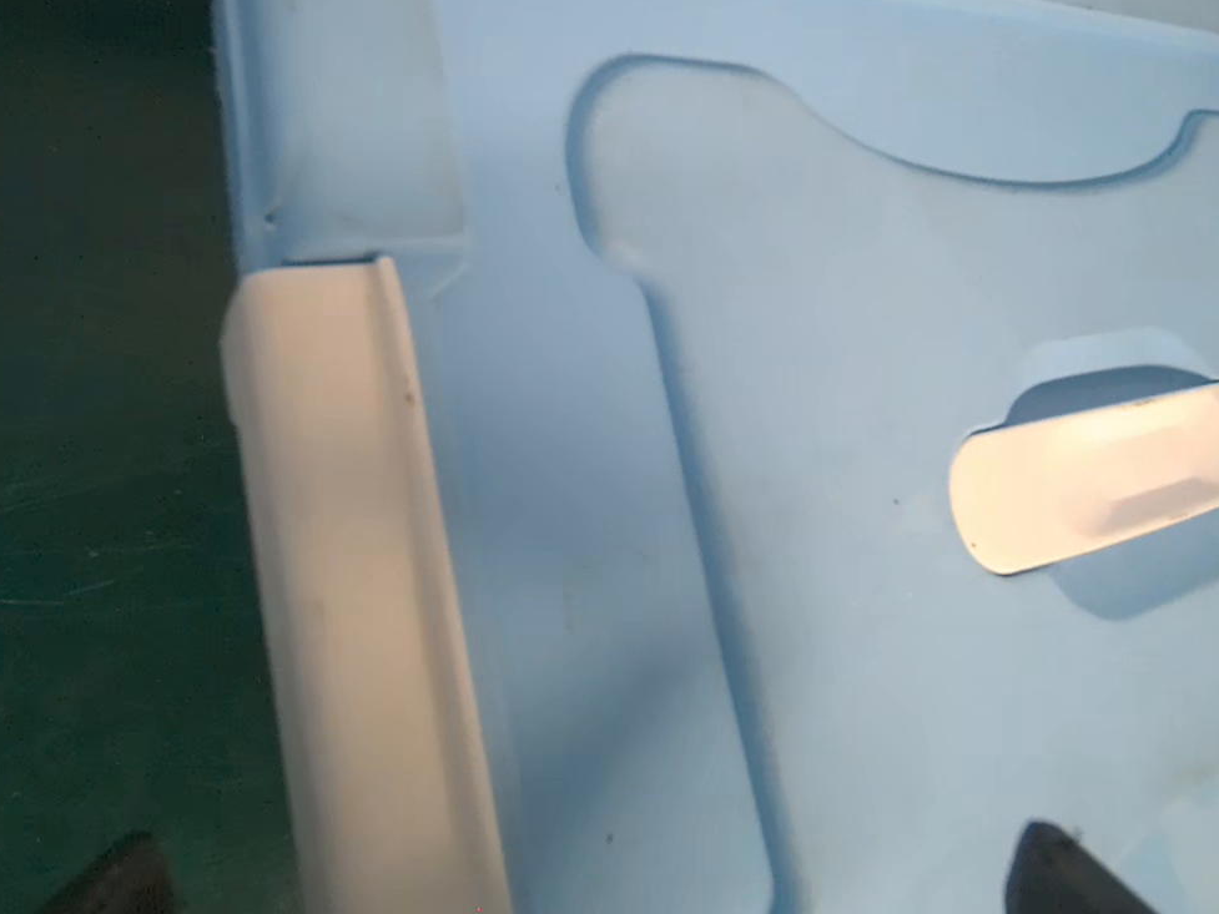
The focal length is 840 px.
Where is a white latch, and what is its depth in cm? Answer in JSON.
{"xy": [351, 594], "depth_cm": 9.5}
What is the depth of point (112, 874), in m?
0.084
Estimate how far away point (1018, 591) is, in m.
0.148
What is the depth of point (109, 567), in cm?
23.7
